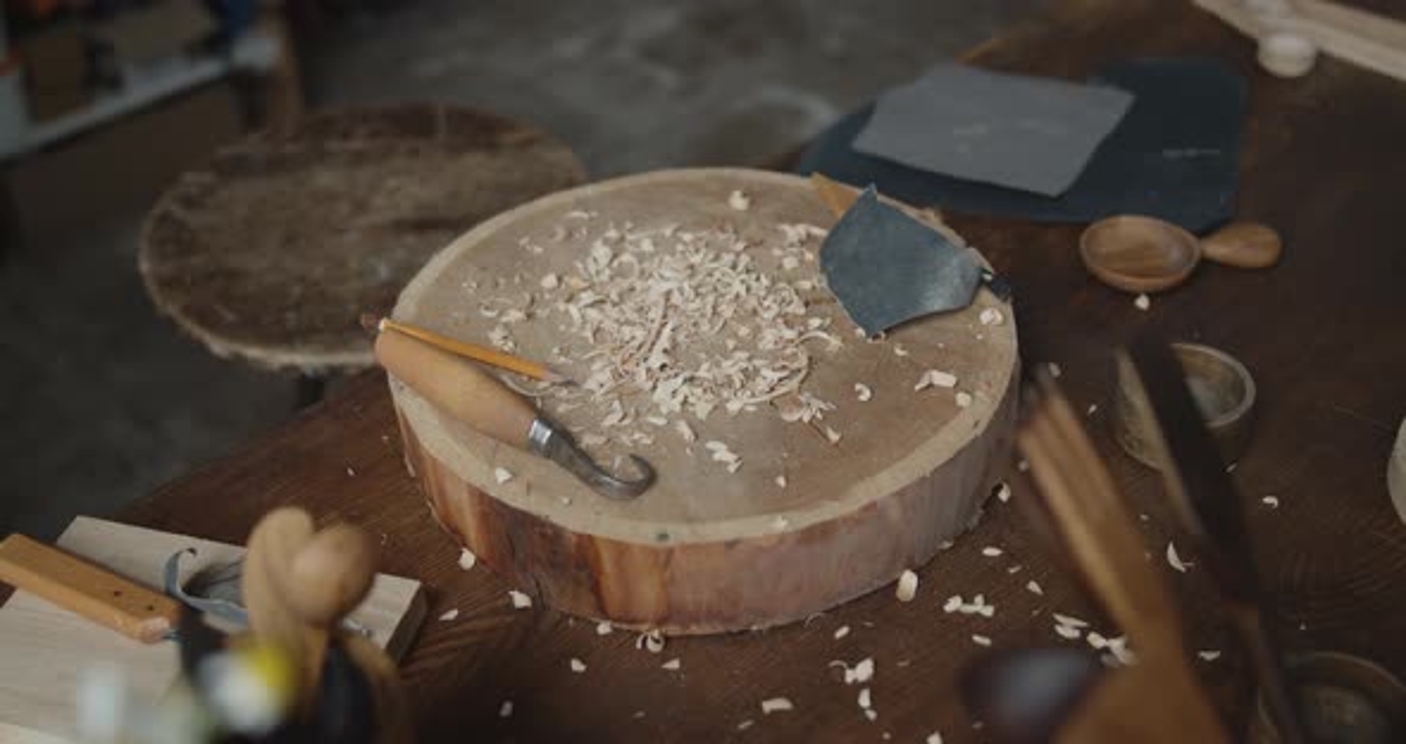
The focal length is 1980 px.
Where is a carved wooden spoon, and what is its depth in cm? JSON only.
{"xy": [1171, 251], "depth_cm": 125.5}
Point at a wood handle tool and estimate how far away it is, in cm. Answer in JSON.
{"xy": [499, 411], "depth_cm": 100.9}
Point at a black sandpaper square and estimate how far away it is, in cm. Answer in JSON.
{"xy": [1116, 177], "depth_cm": 134.1}
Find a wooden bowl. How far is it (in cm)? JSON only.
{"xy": [1209, 394], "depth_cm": 114.0}
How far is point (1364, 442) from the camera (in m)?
1.132
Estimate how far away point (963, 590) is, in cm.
105.5
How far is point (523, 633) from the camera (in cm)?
104.1
